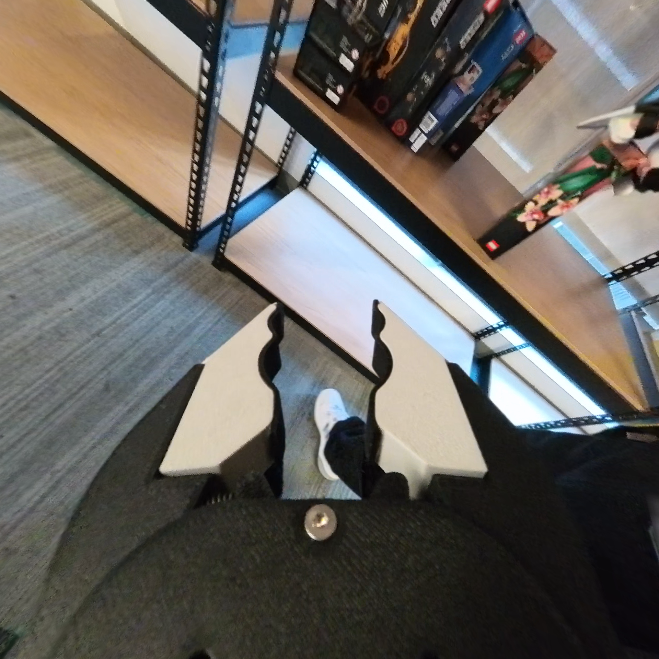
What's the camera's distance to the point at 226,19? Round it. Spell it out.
Fifty-one centimetres
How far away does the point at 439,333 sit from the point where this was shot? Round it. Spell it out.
One hundred thirty-eight centimetres
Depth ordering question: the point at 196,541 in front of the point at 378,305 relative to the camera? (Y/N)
Y
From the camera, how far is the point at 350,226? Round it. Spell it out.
One hundred thirty-nine centimetres
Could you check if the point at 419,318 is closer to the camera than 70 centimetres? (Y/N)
N
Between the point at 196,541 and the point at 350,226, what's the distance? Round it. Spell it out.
One hundred forty-six centimetres
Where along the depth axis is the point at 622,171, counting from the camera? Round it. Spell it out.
Forty-nine centimetres
